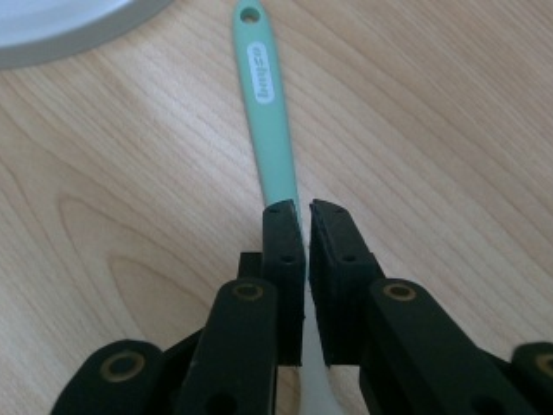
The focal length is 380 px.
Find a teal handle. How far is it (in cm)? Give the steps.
Pixel: (260, 73)
Opposite edges: (245, 111), (284, 104)
Size in the image = √((284 − 245)² + (111 − 104)²) = 40 px
Real size ≈ 1.5 cm
Distance = focal length × real size / size in the image = 380 × 1.5 / 40 = 14.2 cm
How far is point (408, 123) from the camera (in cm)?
14.4
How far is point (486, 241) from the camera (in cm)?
13.7
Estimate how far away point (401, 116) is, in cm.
14.4
